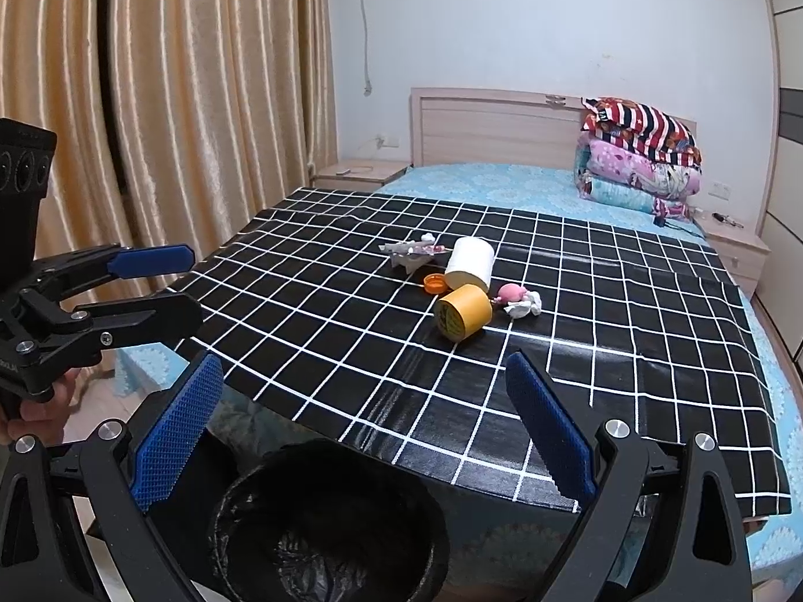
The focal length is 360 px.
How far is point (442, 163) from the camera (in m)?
2.183
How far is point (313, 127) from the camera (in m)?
2.092
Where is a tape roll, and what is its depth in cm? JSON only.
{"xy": [465, 311], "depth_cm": 32.8}
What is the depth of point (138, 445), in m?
0.067
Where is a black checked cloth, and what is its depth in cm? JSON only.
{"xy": [320, 332], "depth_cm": 38.3}
